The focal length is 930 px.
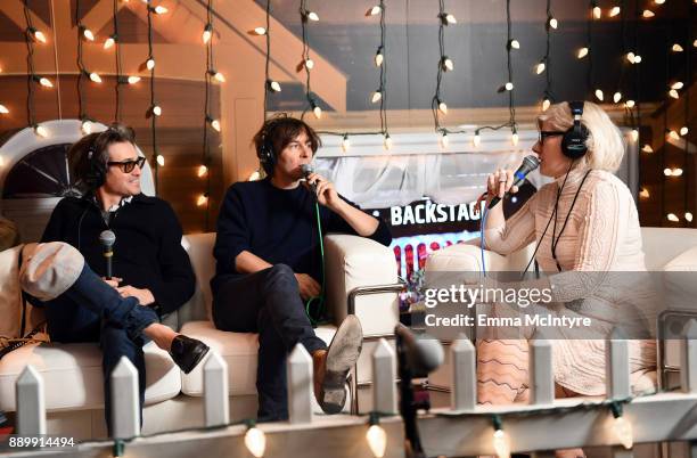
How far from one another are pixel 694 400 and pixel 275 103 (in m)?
2.53

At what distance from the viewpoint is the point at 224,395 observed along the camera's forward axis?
1.78m

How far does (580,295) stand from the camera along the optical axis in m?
2.66

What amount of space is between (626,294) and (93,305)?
1.59 meters

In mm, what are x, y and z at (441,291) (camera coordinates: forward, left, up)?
(3158, -315, -210)

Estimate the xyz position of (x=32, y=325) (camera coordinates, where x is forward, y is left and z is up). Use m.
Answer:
(3.21, 1.09, -0.33)

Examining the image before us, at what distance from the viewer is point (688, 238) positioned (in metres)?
3.16

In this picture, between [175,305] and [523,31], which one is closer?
[175,305]

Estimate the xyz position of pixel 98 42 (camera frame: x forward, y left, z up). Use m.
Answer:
(3.82, 1.02, 0.76)

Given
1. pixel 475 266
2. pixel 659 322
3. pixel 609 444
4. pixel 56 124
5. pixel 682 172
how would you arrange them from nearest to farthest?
1. pixel 609 444
2. pixel 659 322
3. pixel 475 266
4. pixel 56 124
5. pixel 682 172

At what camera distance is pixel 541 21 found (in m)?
4.30

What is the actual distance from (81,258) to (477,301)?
1.21 m

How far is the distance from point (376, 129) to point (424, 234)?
0.52 metres

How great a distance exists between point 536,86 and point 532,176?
0.42 meters

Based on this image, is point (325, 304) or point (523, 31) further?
point (523, 31)

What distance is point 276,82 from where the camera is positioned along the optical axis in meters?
4.01

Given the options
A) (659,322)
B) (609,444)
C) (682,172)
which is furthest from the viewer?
(682,172)

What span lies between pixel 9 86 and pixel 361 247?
1644 mm

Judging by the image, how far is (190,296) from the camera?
331 centimetres

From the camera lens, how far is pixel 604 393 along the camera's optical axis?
8.43 feet

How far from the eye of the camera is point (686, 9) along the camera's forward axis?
4383 mm

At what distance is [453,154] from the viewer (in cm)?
422

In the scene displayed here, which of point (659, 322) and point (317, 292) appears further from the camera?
point (317, 292)
